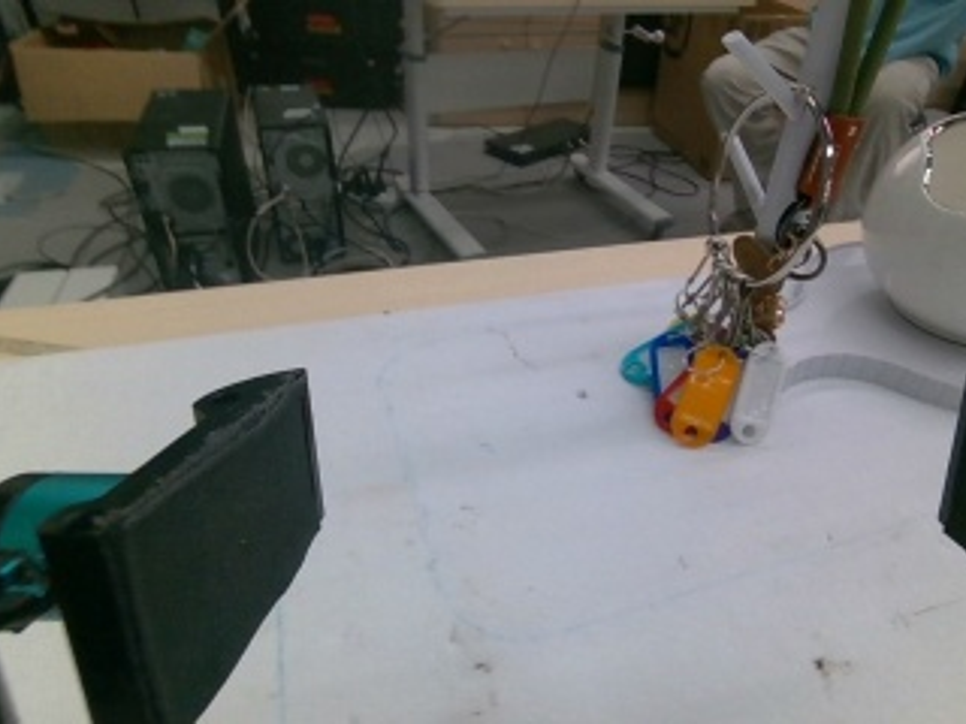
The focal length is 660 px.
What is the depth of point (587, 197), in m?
2.082
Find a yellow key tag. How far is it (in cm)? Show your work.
Position in the image: (698, 414)
Edges: (687, 446), (725, 347)
Apparent size = √((725 − 687)² + (446 − 347)²) = 106 px
Actual size ≈ 4.9 cm
Distance from the camera = focal length × actual size / apparent size = 660 × 4.9 / 106 = 30.5 cm
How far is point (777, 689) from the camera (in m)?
0.214
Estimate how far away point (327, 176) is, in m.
1.515
